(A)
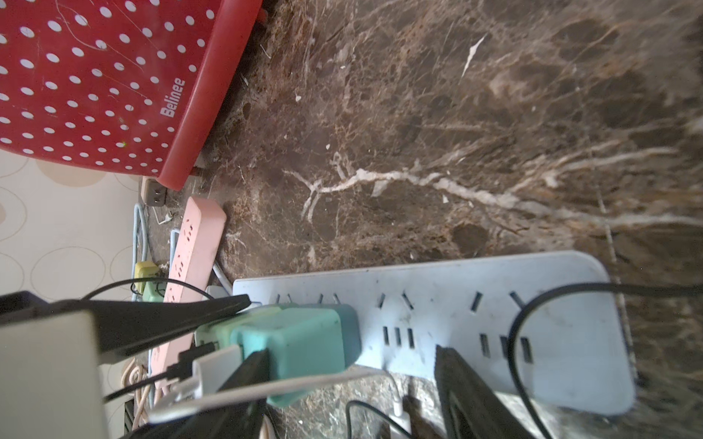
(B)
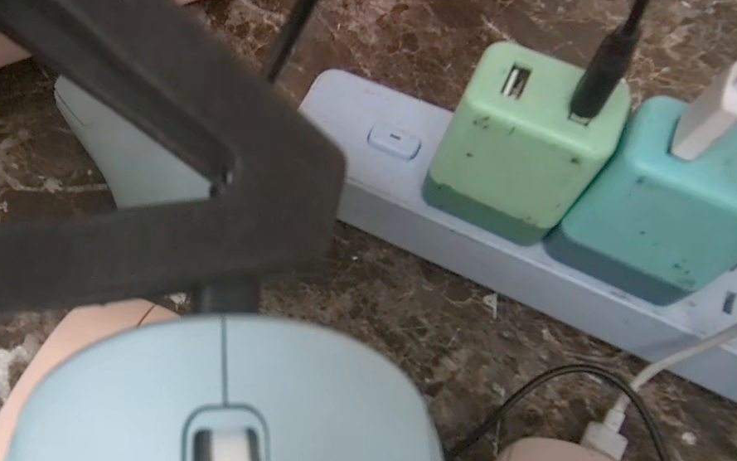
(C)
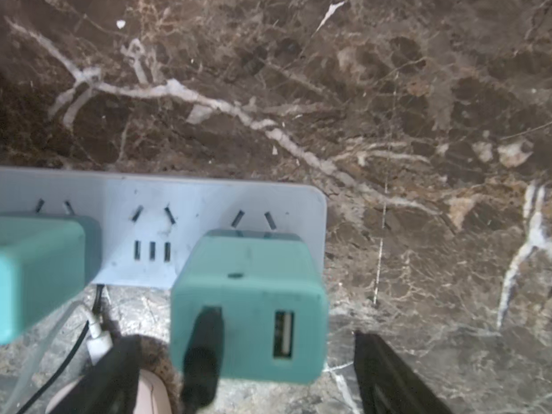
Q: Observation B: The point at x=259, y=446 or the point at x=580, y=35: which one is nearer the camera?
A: The point at x=259, y=446.
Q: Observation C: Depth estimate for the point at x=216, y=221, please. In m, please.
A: Approximately 0.125 m.
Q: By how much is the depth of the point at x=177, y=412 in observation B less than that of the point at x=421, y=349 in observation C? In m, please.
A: 0.111 m.
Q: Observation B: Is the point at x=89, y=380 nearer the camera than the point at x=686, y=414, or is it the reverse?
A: The point at x=89, y=380.
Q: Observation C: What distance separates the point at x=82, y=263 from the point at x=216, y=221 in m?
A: Approximately 0.053 m.
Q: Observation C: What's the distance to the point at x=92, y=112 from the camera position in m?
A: Approximately 0.140 m.
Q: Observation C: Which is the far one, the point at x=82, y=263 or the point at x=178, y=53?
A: The point at x=178, y=53.
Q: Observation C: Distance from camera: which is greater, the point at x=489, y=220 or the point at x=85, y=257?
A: The point at x=489, y=220.
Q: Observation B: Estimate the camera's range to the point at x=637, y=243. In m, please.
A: Approximately 0.182 m.
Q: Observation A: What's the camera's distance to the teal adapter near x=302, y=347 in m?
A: Approximately 0.103 m.
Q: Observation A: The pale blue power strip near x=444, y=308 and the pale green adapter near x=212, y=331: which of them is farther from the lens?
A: The pale green adapter.
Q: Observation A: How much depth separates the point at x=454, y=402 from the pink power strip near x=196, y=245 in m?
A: Approximately 0.182 m.
